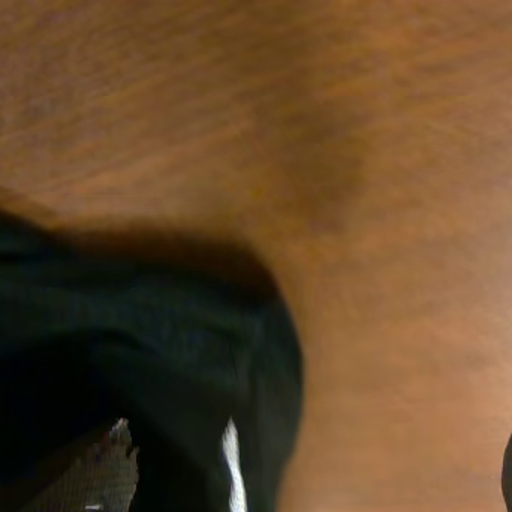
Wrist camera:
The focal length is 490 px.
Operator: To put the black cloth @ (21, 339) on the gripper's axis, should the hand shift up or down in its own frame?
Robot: Down
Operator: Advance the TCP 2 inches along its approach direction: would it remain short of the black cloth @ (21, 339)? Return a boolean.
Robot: True
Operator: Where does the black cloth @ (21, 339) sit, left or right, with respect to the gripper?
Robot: Left
